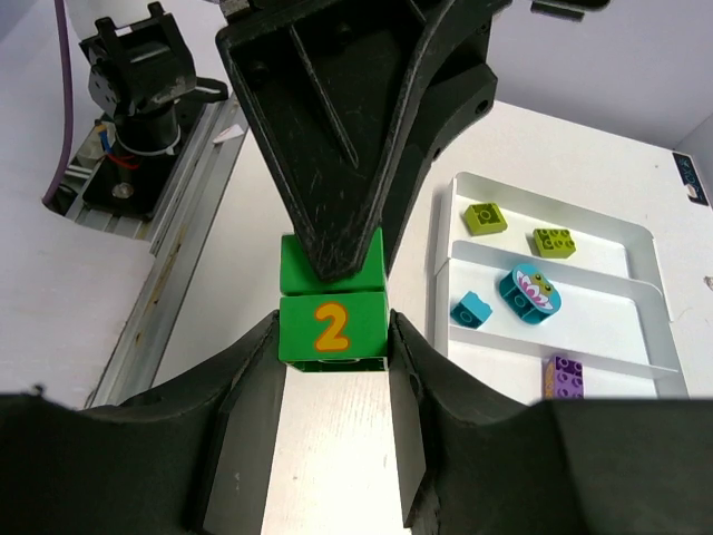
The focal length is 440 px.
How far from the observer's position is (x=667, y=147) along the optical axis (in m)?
0.769

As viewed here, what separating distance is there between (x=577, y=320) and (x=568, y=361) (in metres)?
0.071

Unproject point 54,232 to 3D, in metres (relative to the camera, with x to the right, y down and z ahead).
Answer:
(-0.293, -0.040, 0.417)

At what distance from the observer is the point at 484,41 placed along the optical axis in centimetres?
17.9

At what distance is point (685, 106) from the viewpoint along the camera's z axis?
2.304 feet

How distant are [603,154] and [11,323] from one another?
0.780 m

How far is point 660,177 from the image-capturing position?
2.221ft

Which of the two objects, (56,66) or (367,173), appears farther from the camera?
(56,66)

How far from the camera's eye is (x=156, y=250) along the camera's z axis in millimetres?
438

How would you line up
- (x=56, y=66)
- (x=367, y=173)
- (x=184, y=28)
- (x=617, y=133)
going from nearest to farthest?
(x=367, y=173) → (x=56, y=66) → (x=184, y=28) → (x=617, y=133)

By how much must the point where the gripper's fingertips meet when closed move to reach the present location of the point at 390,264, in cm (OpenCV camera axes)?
(1.9, -2.0, 1.3)

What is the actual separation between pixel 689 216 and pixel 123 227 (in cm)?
76.2

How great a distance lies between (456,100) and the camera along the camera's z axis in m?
0.183

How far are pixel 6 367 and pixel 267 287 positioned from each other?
22.4 centimetres

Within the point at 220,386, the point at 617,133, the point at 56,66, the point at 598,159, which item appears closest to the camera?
the point at 220,386

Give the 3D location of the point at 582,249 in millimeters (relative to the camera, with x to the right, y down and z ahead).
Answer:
(289, -32, 557)

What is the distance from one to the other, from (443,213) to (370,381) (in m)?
0.223

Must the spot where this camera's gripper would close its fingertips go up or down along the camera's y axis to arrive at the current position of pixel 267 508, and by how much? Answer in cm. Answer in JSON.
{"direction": "down", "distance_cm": 17.0}

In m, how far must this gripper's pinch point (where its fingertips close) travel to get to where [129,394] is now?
0.299

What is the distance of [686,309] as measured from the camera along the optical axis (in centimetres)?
54.9

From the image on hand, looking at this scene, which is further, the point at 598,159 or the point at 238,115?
the point at 598,159

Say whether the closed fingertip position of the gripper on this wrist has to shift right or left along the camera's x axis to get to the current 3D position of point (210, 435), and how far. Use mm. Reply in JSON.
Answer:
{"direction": "left", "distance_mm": 17}

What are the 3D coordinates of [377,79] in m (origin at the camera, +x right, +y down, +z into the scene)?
(0.006, -0.061, 0.135)

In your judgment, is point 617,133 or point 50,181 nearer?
point 50,181

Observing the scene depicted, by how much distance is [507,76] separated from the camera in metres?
0.695

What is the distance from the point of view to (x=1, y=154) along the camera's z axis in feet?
1.470

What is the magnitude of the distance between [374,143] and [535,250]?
46.3 centimetres
